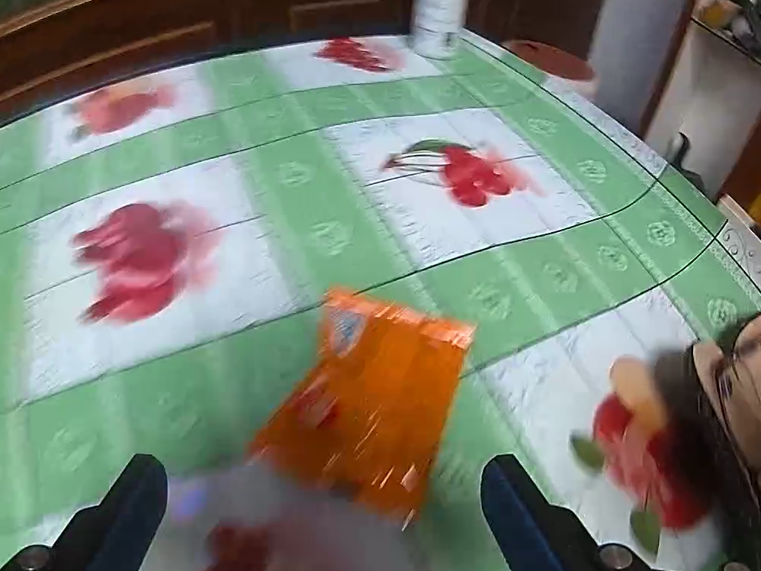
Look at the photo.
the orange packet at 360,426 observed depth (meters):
0.168
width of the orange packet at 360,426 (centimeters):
5.5
